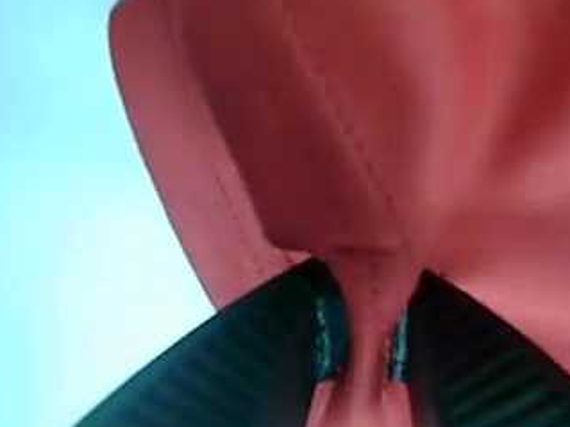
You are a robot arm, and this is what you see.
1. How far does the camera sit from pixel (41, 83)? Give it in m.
0.135m.
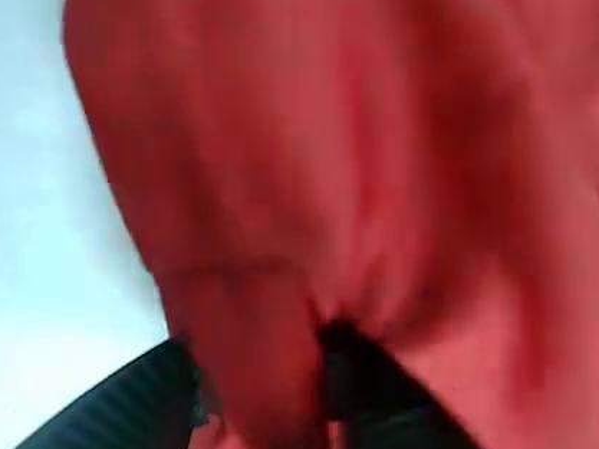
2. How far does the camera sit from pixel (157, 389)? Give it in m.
0.109m.
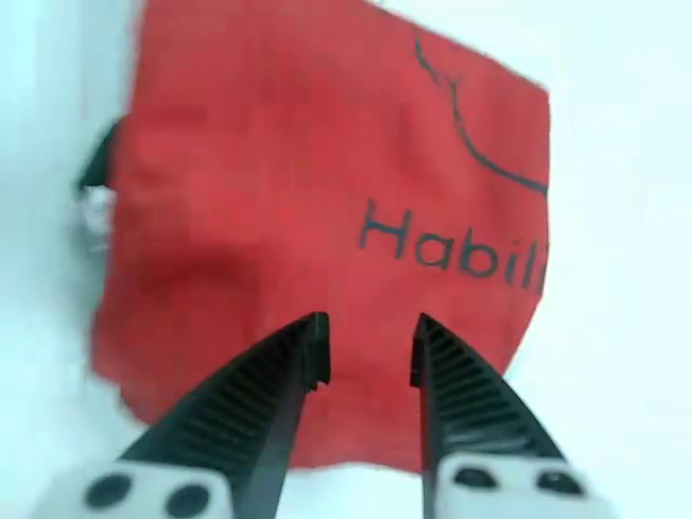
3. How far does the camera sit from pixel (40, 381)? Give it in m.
0.231m.
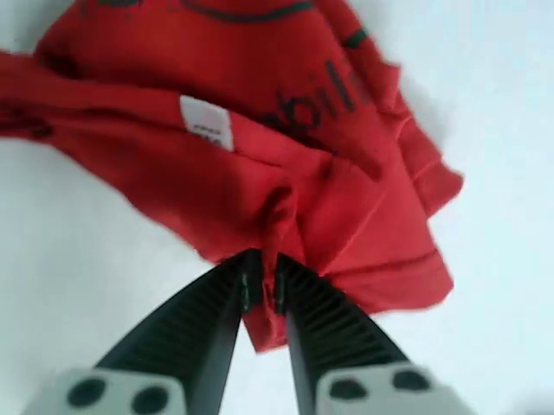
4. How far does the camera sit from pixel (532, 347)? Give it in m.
0.212m.
